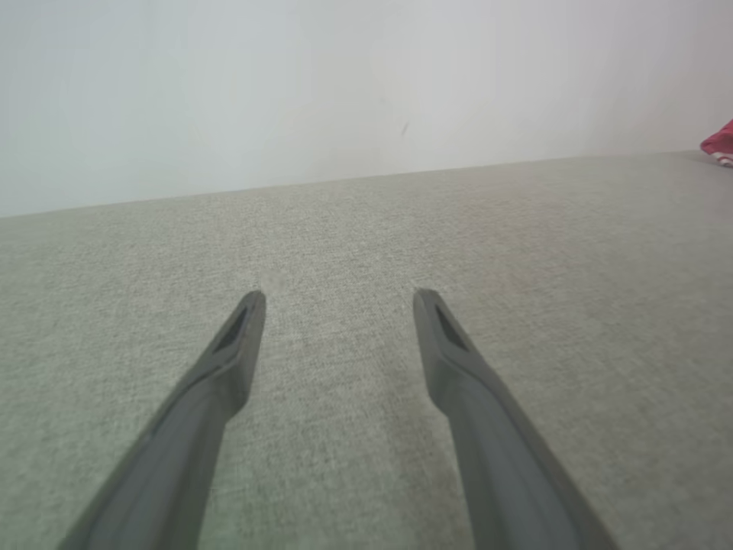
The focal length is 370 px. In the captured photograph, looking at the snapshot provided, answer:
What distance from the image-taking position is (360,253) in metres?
0.18

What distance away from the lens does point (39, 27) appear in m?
0.30

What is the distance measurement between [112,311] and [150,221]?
97mm

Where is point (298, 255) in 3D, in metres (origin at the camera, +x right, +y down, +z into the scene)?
(-0.034, -0.010, 0.182)

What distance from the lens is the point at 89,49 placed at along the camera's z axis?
325 millimetres

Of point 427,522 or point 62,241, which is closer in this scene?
point 427,522

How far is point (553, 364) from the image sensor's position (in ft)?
0.43

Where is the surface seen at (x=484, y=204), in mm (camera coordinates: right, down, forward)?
(76, -46, 249)

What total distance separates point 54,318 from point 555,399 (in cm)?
18.8

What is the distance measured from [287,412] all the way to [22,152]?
430 millimetres

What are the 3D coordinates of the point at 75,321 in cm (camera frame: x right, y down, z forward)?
(-11.6, 1.9, 13.6)

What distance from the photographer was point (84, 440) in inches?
3.79

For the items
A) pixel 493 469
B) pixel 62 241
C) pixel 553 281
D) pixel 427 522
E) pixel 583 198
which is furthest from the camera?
pixel 583 198

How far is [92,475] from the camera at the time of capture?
0.291 feet

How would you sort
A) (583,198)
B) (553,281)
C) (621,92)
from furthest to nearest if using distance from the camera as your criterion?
(621,92), (583,198), (553,281)

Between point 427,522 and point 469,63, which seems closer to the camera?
point 427,522

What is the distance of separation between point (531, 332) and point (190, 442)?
12.4 centimetres

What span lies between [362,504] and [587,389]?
0.270 feet

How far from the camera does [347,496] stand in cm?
9.1

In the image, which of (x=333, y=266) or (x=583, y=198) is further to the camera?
(x=583, y=198)

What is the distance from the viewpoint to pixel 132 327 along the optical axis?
13.4 centimetres

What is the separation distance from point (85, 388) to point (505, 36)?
0.55 metres

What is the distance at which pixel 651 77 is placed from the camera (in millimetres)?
581
